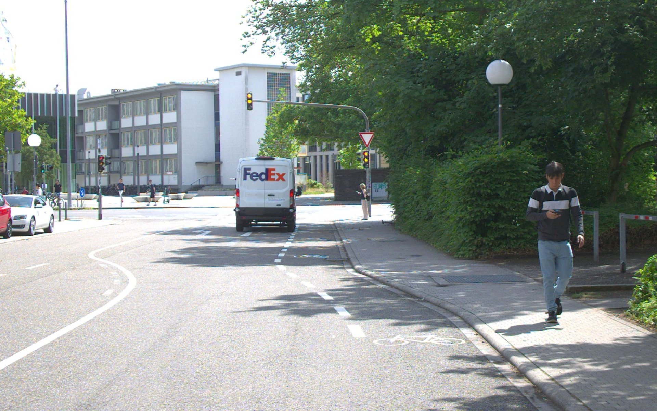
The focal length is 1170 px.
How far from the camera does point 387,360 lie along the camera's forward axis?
10375mm

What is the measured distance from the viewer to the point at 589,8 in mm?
20615

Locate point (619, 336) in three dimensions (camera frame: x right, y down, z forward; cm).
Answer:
(284, 130, 1135)

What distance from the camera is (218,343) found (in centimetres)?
1162

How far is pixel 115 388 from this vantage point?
29.1 feet

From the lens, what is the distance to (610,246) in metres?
22.5

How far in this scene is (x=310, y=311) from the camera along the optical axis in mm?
14456

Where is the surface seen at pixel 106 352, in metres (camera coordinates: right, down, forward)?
(-2.02, 1.38, 10.79)

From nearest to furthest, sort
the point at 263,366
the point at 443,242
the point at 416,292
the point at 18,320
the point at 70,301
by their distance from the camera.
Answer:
the point at 263,366 < the point at 18,320 < the point at 70,301 < the point at 416,292 < the point at 443,242

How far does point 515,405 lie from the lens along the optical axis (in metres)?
8.16

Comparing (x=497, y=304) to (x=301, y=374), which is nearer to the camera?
(x=301, y=374)

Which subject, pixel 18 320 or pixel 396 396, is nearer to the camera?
pixel 396 396

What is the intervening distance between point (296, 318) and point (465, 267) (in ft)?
25.4

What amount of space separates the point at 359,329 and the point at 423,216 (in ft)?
71.8

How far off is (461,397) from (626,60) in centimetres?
1642

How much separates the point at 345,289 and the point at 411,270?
9.82ft

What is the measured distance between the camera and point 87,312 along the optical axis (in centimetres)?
1426

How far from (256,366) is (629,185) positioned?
18.4m

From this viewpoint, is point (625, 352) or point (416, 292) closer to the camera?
point (625, 352)

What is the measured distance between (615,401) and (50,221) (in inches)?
1374

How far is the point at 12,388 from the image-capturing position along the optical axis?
8865 mm

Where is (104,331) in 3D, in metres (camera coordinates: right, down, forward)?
(-2.37, 1.37, 12.48)

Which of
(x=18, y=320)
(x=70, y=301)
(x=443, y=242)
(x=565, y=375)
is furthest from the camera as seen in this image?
(x=443, y=242)
